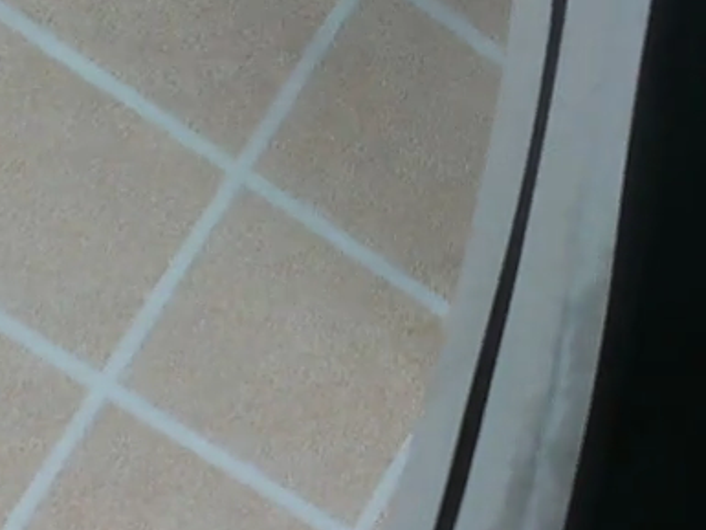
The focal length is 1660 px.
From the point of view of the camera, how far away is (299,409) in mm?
264

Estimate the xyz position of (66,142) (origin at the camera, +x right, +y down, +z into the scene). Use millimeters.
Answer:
(-44, -19, 254)

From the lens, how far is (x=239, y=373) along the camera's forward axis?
0.261 meters

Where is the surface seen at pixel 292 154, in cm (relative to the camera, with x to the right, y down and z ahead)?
(-1.0, -1.7, 26.3)

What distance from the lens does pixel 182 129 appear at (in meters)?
0.258

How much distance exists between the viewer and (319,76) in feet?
0.867

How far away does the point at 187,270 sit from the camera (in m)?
0.259

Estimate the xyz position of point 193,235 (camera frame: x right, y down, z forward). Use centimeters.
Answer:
(-2.5, -0.5, 25.9)

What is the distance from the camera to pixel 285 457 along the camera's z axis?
0.263 metres

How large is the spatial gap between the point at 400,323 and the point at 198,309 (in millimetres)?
33

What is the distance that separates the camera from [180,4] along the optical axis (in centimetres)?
25.8

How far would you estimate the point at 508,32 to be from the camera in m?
0.273

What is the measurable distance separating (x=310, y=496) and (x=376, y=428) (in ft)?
0.050

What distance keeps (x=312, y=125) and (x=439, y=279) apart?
0.106ft

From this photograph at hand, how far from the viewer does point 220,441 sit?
0.261 meters
